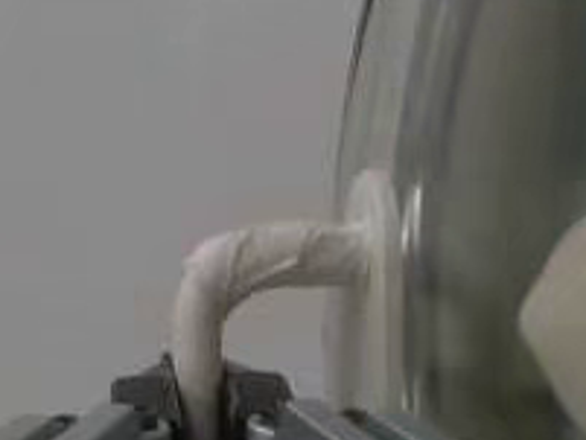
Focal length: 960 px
Q1. does the spot at pixel (53, 272) sit further than 900mm away from the lens
A1. no

Q2. What is the direct line distance between the spot at pixel (266, 429) and the spot at pixel (249, 97)? Roughly is fine.
A2. 321mm

Q3. How long would a straight line from the spot at pixel (53, 272) to the spot at pixel (56, 243) be? Roughly is fine.
A3. 16mm

Q4. What's the length of the vector from the spot at pixel (179, 39) to the spot at pixel (188, 97)? Roughly is fine.
A4. 31mm

Q5. Where along the depth axis is the spot at pixel (188, 97), counting from the camera? Roughly is fine.
A5. 499mm

Q6. i need the depth for the spot at pixel (179, 39)
Roughly is fine.
A6. 494mm

